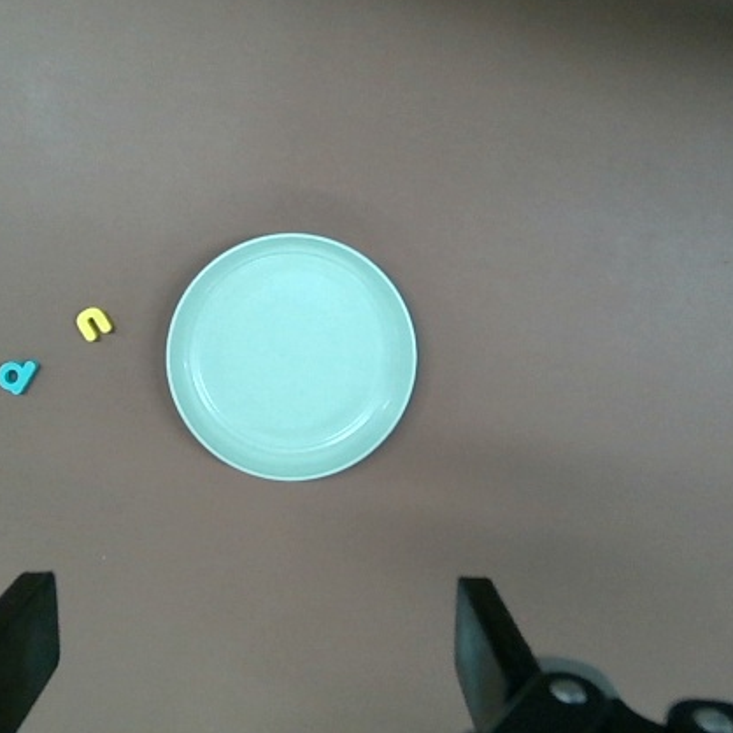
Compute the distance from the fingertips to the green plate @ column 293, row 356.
40.0cm
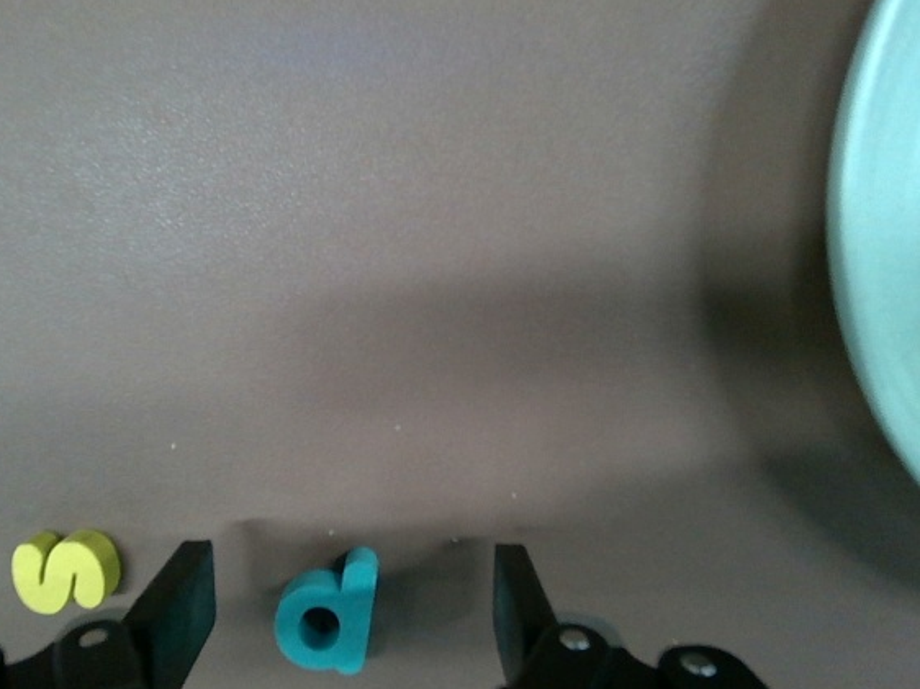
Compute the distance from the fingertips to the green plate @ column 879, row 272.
13.7cm
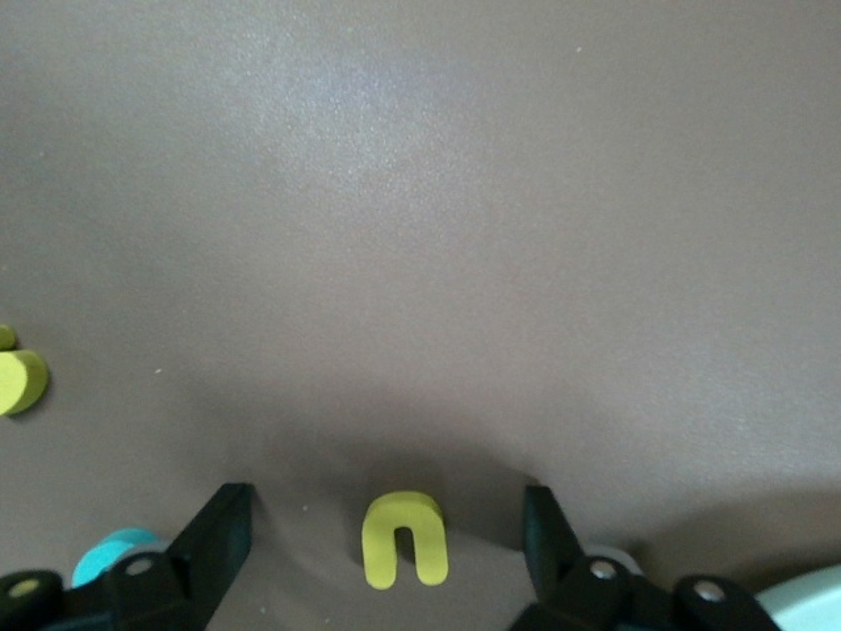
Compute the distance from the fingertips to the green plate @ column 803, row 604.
11.0cm
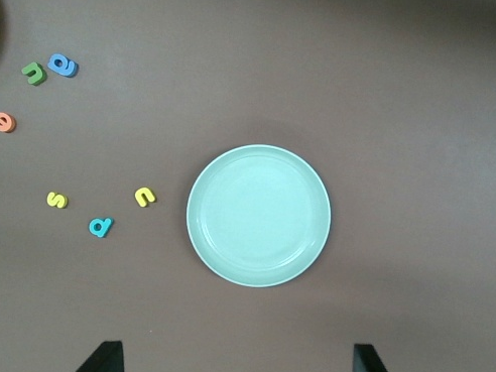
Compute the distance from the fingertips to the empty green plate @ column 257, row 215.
39.9cm
